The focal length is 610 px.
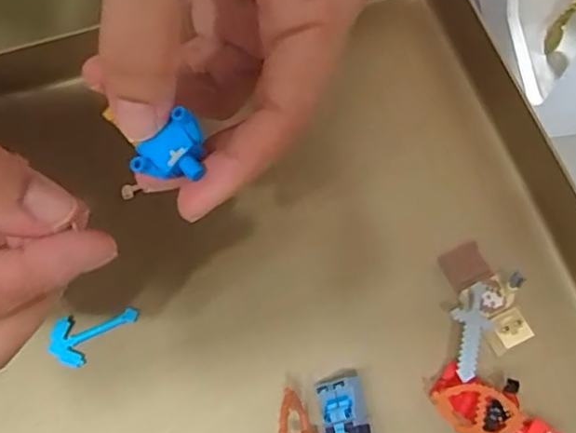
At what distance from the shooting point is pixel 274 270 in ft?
0.786

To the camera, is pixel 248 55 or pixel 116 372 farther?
pixel 116 372

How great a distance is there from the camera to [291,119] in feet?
0.545

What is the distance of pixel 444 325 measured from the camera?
0.770 feet

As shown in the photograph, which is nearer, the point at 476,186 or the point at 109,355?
the point at 109,355

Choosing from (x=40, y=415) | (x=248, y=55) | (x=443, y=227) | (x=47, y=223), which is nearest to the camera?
(x=47, y=223)

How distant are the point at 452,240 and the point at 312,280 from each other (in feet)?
0.194

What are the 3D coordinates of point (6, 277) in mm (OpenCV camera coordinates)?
(-65, 14, 140)

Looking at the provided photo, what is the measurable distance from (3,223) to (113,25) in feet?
0.180

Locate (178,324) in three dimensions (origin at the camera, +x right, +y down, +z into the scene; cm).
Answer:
(-4.2, 4.1, 23.2)

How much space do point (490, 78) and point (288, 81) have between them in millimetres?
127

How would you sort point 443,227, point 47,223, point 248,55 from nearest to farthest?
1. point 47,223
2. point 248,55
3. point 443,227

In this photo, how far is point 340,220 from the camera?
249 mm

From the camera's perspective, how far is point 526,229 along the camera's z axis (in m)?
0.249

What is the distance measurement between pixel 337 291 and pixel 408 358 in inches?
1.42

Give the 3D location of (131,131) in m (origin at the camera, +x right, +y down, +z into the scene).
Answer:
(-0.043, -0.023, 0.168)

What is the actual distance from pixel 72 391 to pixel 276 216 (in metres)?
0.103

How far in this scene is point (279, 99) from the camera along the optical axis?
16.6cm

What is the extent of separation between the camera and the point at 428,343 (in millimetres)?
232

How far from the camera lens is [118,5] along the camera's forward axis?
149mm

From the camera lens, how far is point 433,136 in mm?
273

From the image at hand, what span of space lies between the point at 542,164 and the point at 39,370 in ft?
0.683

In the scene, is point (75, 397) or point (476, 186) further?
point (476, 186)
